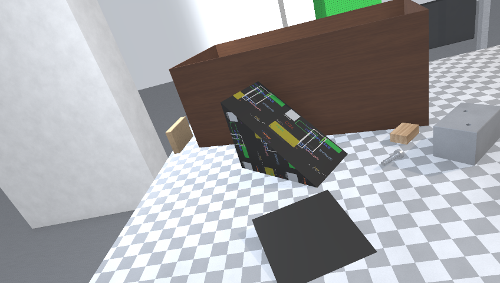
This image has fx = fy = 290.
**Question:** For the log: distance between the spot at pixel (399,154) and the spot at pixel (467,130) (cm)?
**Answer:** 7 cm

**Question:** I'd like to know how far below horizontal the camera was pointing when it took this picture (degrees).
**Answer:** 25°

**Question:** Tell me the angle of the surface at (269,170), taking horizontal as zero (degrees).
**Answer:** 90°

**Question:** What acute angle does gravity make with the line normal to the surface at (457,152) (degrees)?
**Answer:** 90°

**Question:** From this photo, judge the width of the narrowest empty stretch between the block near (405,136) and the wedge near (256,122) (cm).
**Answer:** 6 cm

